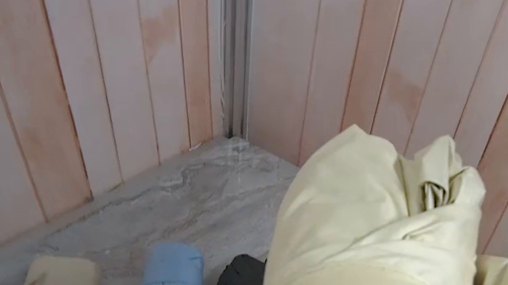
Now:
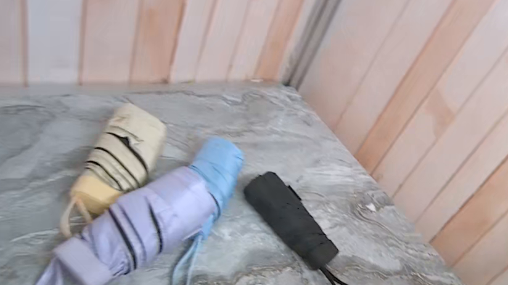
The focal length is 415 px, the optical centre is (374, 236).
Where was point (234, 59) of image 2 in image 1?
[158, 136]
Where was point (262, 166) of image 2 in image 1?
[229, 249]
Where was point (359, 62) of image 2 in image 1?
[297, 78]
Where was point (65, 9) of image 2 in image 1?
out of view
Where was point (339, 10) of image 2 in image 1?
[252, 31]
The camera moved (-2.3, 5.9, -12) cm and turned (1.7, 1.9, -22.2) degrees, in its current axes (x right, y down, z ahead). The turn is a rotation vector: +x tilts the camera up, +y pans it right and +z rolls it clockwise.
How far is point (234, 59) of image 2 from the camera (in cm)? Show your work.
Same point in image 1: (158, 136)
Lens distortion: small, but non-square pixels can throw off triangulation
Depth by eye ≈ 73.9 cm
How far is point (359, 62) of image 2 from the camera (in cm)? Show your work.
Same point in image 1: (297, 78)
Lens distortion: small, but non-square pixels can throw off triangulation
Depth by eye ≈ 80.1 cm
